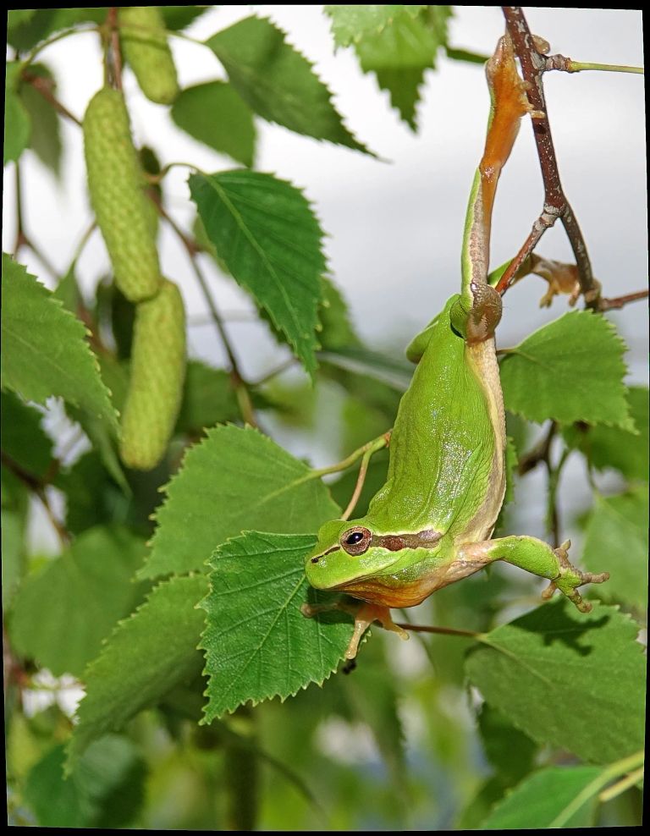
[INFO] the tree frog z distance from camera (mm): 201
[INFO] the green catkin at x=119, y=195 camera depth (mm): 268
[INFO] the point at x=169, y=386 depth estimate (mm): 271
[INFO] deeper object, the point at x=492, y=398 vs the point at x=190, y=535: point at x=190, y=535
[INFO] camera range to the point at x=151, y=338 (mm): 274
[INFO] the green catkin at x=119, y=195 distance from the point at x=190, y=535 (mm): 65
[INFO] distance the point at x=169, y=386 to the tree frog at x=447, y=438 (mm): 82
